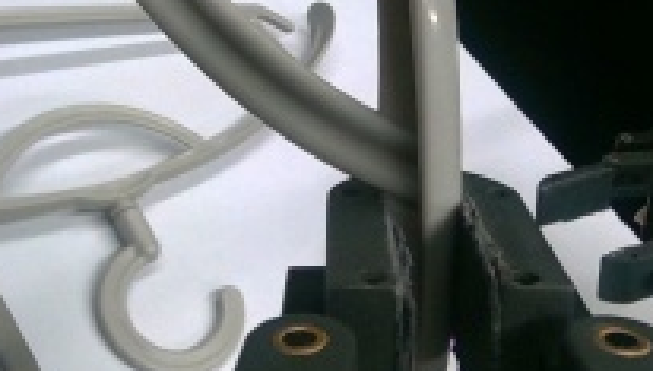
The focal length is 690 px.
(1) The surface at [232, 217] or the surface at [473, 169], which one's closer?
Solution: The surface at [232, 217]
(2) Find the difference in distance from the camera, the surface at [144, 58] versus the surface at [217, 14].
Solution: 302 mm
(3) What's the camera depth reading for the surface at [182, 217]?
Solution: 339 mm
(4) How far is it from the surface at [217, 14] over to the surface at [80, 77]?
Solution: 295 mm
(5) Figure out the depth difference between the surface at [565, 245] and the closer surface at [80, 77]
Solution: 121 mm
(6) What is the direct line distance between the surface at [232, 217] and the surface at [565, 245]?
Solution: 253 mm
